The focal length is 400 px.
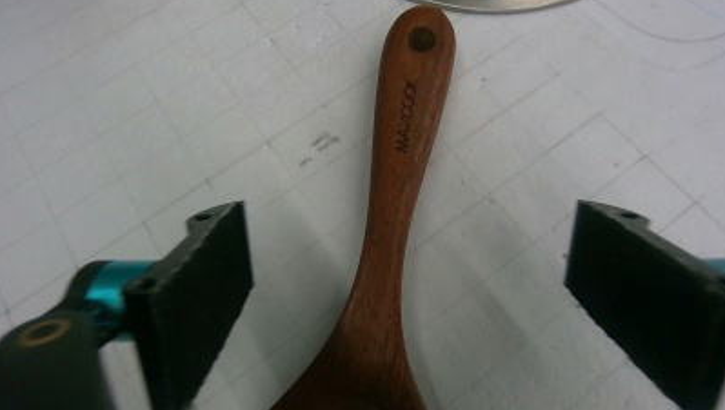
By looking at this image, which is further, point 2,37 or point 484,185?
point 2,37

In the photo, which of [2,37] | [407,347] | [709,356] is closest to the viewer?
[709,356]

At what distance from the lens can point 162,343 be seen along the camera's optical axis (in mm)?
61

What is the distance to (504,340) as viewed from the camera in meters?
0.110

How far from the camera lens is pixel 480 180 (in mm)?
125

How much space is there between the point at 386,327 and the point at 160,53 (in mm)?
131

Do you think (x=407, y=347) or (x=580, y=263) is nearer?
(x=580, y=263)

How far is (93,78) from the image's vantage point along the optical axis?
0.148 meters

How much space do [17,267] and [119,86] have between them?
0.070 m

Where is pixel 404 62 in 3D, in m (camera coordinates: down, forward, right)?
(-0.045, 0.124, 0.013)

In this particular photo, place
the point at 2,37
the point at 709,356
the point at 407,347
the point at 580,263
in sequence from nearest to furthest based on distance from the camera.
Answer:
1. the point at 709,356
2. the point at 580,263
3. the point at 407,347
4. the point at 2,37

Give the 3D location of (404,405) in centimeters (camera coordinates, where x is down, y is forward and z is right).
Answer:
(5.0, 9.8, 1.1)

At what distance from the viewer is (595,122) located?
129 mm

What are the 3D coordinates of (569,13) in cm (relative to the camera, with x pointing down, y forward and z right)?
(-7.0, 14.3, 7.6)

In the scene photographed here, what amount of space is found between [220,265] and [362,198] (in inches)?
2.16

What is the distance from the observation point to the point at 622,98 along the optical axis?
131 millimetres

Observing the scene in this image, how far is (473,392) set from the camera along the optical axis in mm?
107

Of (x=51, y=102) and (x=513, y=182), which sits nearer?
(x=513, y=182)

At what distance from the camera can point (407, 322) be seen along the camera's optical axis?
11.4cm

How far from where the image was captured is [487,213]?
12.2 cm

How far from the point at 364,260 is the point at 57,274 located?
99 millimetres

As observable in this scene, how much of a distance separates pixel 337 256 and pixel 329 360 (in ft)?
0.101
